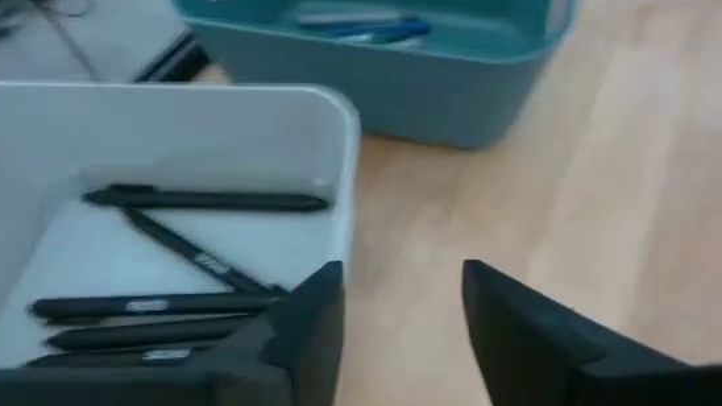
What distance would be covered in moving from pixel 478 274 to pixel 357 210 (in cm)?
14.2

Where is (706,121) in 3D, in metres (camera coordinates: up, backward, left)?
(0.047, -0.243, -0.201)

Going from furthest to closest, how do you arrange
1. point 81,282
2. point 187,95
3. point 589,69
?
point 589,69 → point 81,282 → point 187,95

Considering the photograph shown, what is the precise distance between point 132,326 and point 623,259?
239mm

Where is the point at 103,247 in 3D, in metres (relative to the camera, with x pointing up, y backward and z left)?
(-0.024, -0.229, 0.138)

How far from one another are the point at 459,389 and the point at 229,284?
11.7 centimetres

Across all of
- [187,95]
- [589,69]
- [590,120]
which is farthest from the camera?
[589,69]

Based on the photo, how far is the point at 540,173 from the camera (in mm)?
236

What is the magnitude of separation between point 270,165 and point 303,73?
49mm

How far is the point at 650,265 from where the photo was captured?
0.202 m

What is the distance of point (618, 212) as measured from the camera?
218mm

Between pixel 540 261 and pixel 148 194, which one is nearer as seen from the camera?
pixel 540 261

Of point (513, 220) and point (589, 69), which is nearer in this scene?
point (513, 220)

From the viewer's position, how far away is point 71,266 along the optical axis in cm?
22.5

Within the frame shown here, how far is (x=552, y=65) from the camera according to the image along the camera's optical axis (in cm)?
27.9

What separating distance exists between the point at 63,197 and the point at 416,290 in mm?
197

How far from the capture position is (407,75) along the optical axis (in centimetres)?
19.7

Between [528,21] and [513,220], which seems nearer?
[513,220]

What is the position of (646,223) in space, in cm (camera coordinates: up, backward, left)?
(-1.0, -21.4, -14.6)

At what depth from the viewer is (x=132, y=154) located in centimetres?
22.1

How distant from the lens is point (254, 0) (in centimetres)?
29.3

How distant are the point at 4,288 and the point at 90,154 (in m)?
0.076

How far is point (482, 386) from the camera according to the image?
0.181 metres
